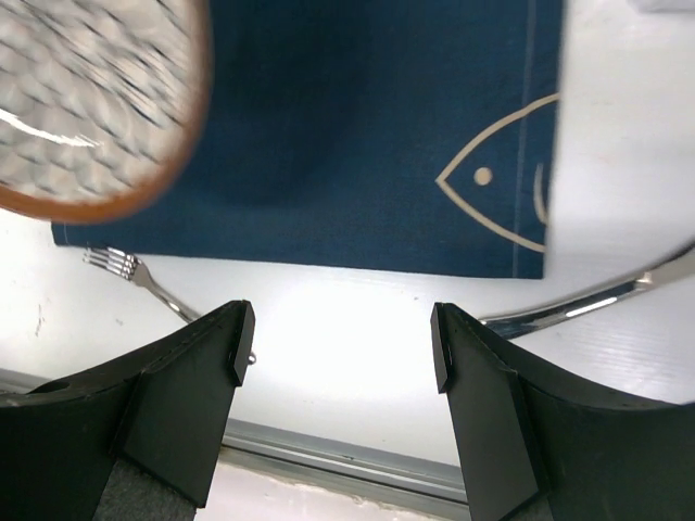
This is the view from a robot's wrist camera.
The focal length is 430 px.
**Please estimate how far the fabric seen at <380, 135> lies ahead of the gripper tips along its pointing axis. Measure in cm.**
18.1

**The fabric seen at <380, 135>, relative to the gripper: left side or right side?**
right

